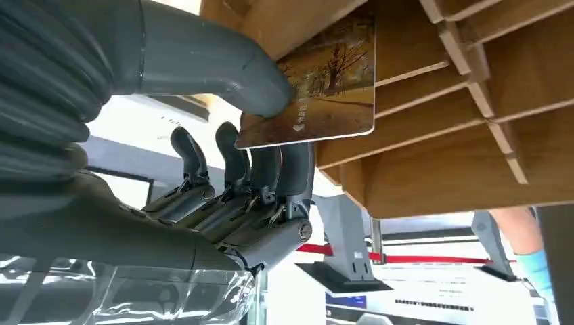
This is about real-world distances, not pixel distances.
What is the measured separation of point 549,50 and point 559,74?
1.3 centimetres

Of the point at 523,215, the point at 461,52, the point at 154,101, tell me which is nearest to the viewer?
the point at 461,52

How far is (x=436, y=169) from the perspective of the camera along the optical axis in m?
0.186

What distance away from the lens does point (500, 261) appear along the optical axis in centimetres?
242.7

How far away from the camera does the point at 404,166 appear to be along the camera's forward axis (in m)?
0.201

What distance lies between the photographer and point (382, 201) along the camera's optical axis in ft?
0.671

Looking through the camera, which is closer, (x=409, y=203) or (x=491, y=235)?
(x=409, y=203)

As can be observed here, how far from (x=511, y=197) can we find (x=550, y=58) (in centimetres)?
7.1

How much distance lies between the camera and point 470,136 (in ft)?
0.584

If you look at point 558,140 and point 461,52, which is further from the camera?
point 558,140

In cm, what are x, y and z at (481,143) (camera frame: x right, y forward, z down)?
(11.5, 17.2, -1.3)

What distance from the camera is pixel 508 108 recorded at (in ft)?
0.399

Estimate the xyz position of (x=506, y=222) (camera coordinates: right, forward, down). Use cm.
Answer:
(48.6, 64.3, 12.8)

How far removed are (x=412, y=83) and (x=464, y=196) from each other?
81mm

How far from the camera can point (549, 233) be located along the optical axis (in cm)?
20.8

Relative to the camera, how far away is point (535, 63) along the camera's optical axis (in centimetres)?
12.0

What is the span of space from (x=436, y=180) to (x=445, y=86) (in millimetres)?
81
